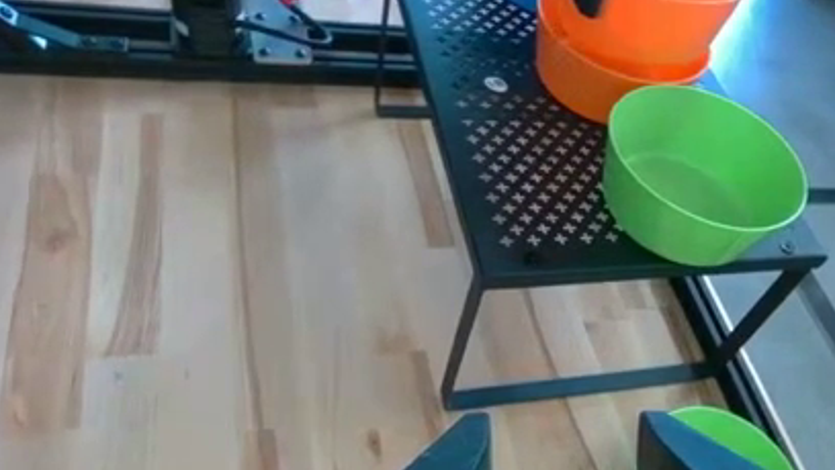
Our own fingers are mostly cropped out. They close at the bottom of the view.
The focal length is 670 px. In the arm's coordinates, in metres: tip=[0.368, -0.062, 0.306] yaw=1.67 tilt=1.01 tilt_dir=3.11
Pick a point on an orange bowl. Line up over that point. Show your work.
Orange bowl: pixel (668, 9)
Going straight down, the gripper lands: below the picture
Gap right in the picture ≈ 0.087 m
Gap up in the picture ≈ 0.312 m
Picture right, in the arm's axes = (cos(yaw), sin(yaw)) = (cos(1.67), sin(1.67)) = (-0.099, 0.995)
Picture up, in the arm's axes = (-sin(yaw), cos(yaw)) = (-0.995, -0.099)
Move = gap right × picture right + gap up × picture up = 0.087 × (-0.099, 0.995) + 0.312 × (-0.995, -0.099) = (-0.319, 0.056) m
Goal = tip + move = (0.368, -0.062) + (-0.319, 0.056) = (0.049, -0.006) m
Distance to move = √((-0.319)² + 0.056²) = 0.324 m
Already lined up (within 0.02 m)? 0.324 ≥ 0.02, so no
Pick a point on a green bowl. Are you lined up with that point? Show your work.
Green bowl: pixel (705, 174)
Going straight down, the gripper lands: below the picture
Gap right in the picture ≈ 0.143 m
Gap up in the picture ≈ 0.287 m
Picture right, in the arm's axes = (cos(yaw), sin(yaw)) = (cos(1.67), sin(1.67)) = (-0.099, 0.995)
Picture up, in the arm's axes = (-sin(yaw), cos(yaw)) = (-0.995, -0.099)
Move = gap right × picture right + gap up × picture up = 0.143 × (-0.099, 0.995) + 0.287 × (-0.995, -0.099) = (-0.300, 0.114) m
Goal = tip + move = (0.368, -0.062) + (-0.300, 0.114) = (0.068, 0.052) m
Distance to move = √((-0.300)² + 0.114²) = 0.321 m
Lined up (within 0.02 m)? 0.321 ≥ 0.02, so no
